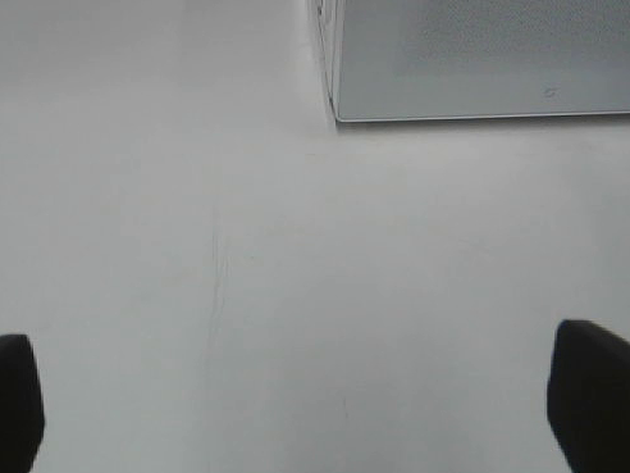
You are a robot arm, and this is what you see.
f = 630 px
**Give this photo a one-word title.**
Emptiness

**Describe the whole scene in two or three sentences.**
The view is filled mainly by a plain, light grey surface with a few faint marks on it. A grey object with a straight front edge, a textured panel and a small logo-like mark is cut off at the top right. Black gripper fingers poke in at the bottom left and bottom right corners.

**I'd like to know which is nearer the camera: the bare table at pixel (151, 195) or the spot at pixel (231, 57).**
The bare table at pixel (151, 195)

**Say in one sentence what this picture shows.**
A mostly empty pale grey surface with part of a grey, box-like object at the top right and two dark gripper fingers at the lower edges.

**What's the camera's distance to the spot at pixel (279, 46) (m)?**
0.657 metres

